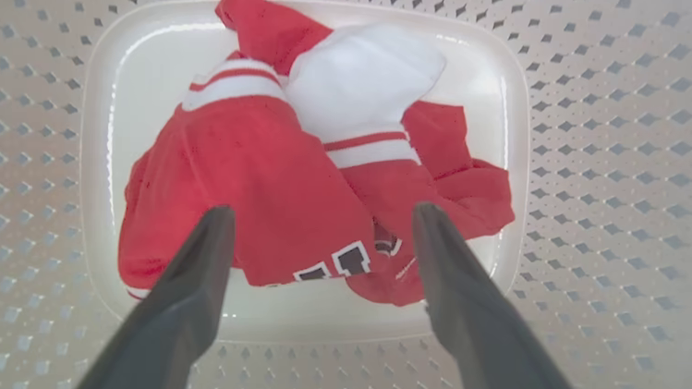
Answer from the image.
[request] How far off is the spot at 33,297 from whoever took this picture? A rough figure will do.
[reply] The estimated depth of the spot at 33,297 from the camera is 8 inches.
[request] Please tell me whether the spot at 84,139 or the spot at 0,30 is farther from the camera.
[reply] Between the spot at 0,30 and the spot at 84,139, the one that lies farther from the camera is the spot at 84,139.
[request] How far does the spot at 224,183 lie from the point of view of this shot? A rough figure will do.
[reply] Along the camera's viewing axis, the spot at 224,183 is 8 inches out.
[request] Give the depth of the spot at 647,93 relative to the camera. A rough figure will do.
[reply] The range from the camera to the spot at 647,93 is 8 inches.
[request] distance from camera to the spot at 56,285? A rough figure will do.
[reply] The depth at the spot at 56,285 is 8 inches.
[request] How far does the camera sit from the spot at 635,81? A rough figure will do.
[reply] The spot at 635,81 has a depth from the camera of 8 inches.
